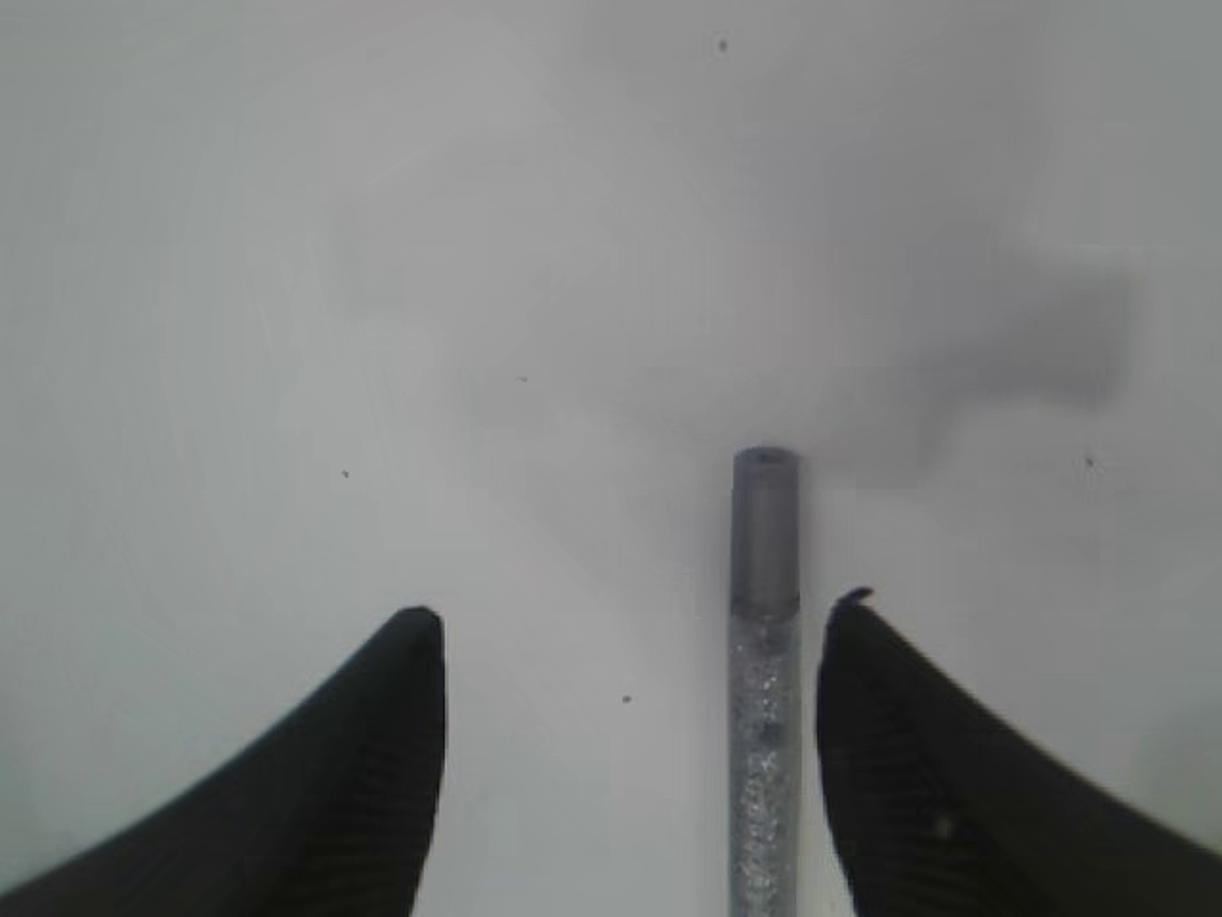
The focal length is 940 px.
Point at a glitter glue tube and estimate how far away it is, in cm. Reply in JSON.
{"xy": [766, 640], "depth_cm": 18.6}
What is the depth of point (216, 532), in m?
0.233
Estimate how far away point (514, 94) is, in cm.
18.1
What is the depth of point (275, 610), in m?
0.235
